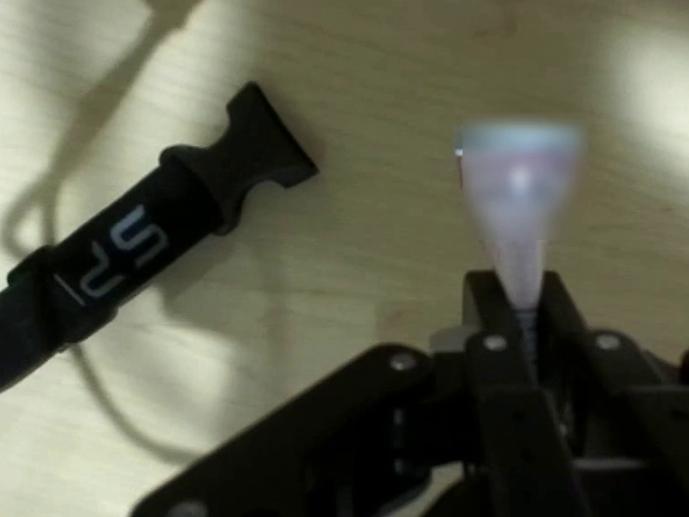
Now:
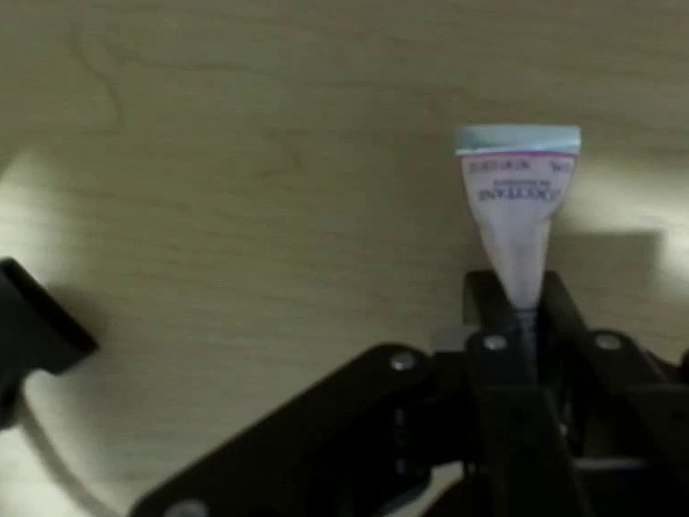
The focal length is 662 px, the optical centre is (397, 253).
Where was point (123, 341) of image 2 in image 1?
[334, 170]
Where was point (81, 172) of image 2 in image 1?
[328, 14]
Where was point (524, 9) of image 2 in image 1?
out of view
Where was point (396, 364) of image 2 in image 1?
on the gripper
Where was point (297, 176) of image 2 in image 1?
[509, 38]
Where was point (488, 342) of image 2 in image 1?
on the gripper
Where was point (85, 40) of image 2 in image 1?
out of view
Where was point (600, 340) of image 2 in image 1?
on the gripper
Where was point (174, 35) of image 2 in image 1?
out of view
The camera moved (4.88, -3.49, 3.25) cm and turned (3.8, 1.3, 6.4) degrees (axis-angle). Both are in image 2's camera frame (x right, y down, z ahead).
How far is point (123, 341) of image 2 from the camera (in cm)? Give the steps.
In image 1: (334, 170)
Lens distortion: small
With the camera's turn undone = (334, 170) rotated by (-3.8, -1.3, -6.4) degrees = (313, 222)
Shift in x = 313 - 123 = 190 px
Pixels from centre = 313 - 397 = -84 px
Depth = (focal length · move right - pixels from centre · move ahead) / shift = (662 · 4.88 - (-84) · 3.25) / 190 = (3230.56 - (-273)) / 190 = 3503.56 / 190 = 18.4 cm
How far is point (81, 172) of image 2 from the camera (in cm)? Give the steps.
In image 1: (328, 14)
Lens distortion: small
With the camera's turn undone = (328, 14) rotated by (-3.8, -1.3, -6.4) degrees = (291, 72)
Shift in x = 291 - 81 = 210 px
Pixels from centre = 291 - 397 = -106 px
Depth = (focal length · move right - pixels from centre · move ahead) / shift = (662 · 4.88 - (-106) · 3.25) / 210 = (3230.56 - (-344.5)) / 210 = 3575.06 / 210 = 17.0 cm
